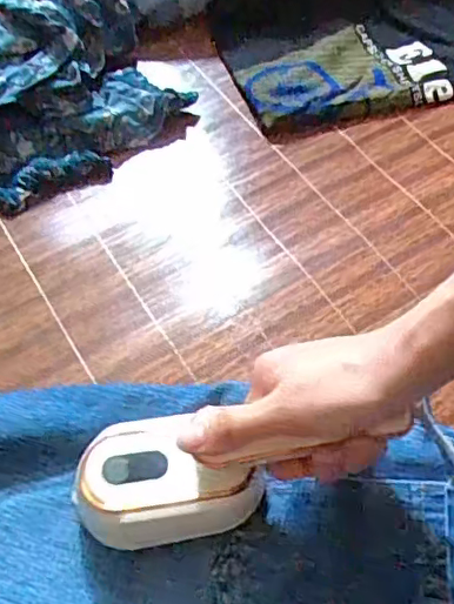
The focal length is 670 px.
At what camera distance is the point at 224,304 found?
510 millimetres

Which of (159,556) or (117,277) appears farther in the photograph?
(117,277)

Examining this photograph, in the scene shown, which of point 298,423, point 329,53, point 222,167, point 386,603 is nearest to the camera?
point 298,423

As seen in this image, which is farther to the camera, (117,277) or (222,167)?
(222,167)

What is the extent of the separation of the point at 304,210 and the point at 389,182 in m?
0.081

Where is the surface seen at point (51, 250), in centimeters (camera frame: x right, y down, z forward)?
(-14.2, -4.1, 53.4)

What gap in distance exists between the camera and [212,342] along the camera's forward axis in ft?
1.619

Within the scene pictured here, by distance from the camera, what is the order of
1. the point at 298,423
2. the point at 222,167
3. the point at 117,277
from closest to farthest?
the point at 298,423 → the point at 117,277 → the point at 222,167

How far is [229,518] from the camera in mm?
403

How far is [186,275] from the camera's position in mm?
525

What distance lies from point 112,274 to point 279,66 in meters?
0.272

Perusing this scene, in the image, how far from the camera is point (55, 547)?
41.7 centimetres

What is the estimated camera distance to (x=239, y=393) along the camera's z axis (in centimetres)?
45.9

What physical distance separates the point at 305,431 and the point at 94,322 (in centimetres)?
21.0

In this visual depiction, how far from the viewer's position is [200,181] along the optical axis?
0.578 m

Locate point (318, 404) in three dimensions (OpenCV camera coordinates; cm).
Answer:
(4.5, 5.1, 33.9)

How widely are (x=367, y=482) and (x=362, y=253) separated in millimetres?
187

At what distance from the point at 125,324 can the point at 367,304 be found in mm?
184

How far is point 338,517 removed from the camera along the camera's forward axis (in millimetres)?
423

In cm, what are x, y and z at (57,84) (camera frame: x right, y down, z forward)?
(-14.6, -18.7, 56.2)

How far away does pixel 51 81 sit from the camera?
1.842 ft

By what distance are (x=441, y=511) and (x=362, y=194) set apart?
26.5cm

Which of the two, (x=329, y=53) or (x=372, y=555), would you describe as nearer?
(x=372, y=555)
